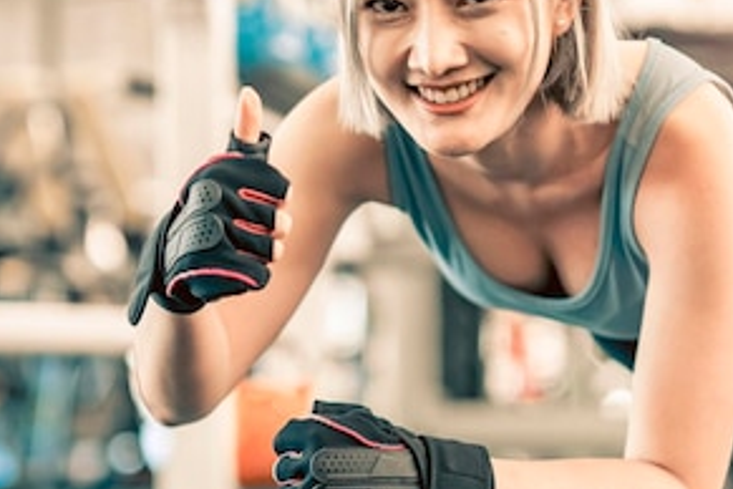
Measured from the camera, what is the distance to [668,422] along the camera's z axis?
1.53 meters

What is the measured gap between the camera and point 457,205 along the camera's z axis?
1744 millimetres

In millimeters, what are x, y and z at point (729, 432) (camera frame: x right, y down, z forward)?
(301, 155, 1547)

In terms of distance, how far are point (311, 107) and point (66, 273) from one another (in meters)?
3.14

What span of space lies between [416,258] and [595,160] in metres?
3.12

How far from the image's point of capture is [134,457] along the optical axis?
5.65 m

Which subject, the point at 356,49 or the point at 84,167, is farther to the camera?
the point at 84,167

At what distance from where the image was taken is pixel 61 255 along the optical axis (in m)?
4.79

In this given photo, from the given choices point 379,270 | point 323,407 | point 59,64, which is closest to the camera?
point 323,407

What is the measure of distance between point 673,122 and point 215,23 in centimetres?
151

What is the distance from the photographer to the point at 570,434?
501 centimetres

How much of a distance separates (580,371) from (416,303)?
1085 millimetres

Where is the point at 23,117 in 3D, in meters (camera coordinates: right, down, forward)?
(-0.97, -0.36, 5.17)

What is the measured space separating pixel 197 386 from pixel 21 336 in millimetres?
1262

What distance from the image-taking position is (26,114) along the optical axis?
16.9ft

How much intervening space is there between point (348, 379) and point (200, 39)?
220 centimetres

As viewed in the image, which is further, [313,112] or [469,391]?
[469,391]

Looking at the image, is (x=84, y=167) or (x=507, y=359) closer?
(x=84, y=167)

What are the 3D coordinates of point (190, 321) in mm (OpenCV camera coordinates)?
(-149, 65, 1554)

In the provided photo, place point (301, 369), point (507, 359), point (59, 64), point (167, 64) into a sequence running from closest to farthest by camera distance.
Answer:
point (167, 64)
point (301, 369)
point (507, 359)
point (59, 64)

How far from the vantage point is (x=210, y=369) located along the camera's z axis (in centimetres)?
161

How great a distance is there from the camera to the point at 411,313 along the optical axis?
506 cm

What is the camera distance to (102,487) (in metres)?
4.91
